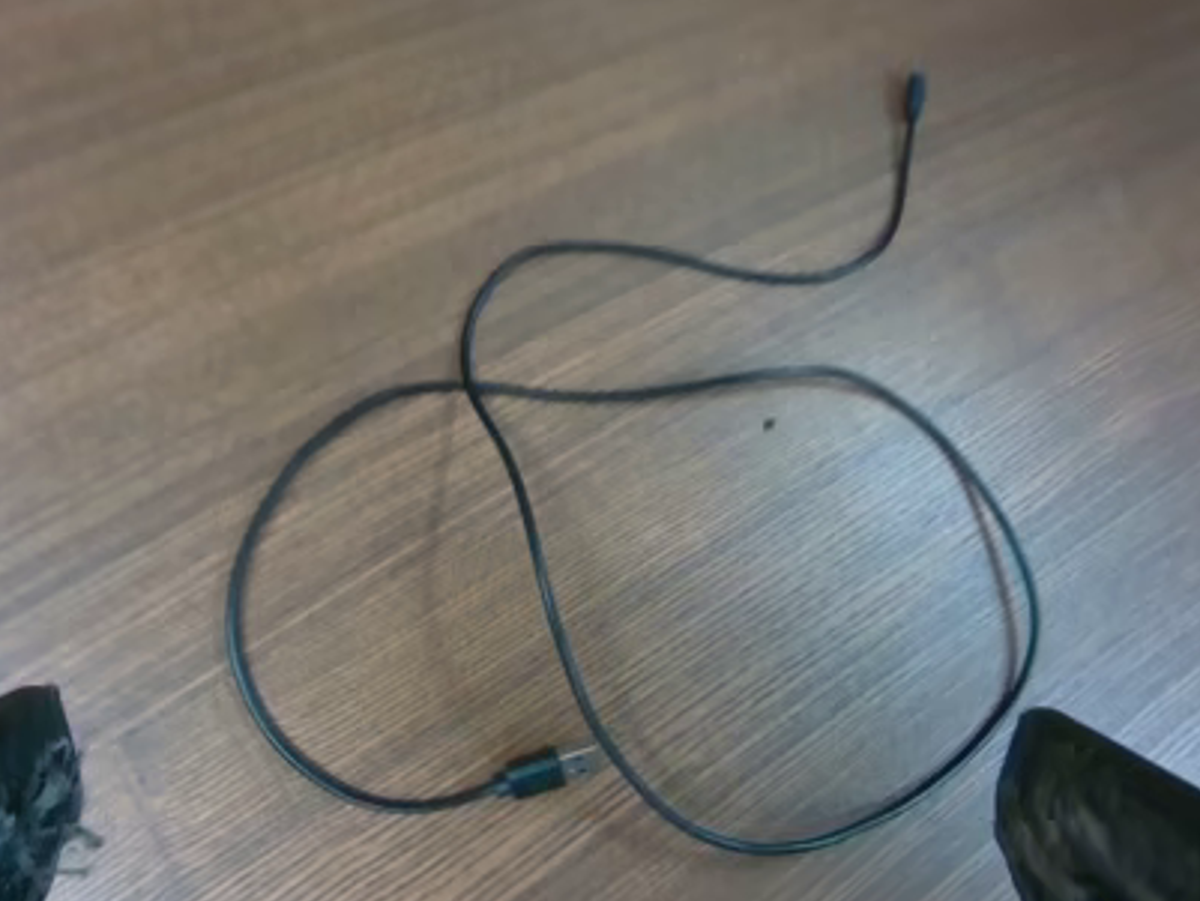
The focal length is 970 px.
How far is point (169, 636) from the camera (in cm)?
29.8
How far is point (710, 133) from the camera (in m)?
0.41
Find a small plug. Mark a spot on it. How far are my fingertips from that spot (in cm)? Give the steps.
Where the fingertips would meet: at (539, 747), depth: about 9.5 cm
Small plug: at (537, 773), depth: about 29.9 cm
Ahead = object depth - fingertip depth = 29.9 - 9.5 = 20.4 cm
Right of the fingertips: about -0.3 cm
Down from the fingertips: about 8.1 cm
Distance = sqrt(ahead^2 + right^2 + down^2) = sqrt(20.4^2 + (-0.3)^2 + 8.1^2) = 22.0 cm
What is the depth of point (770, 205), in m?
0.41
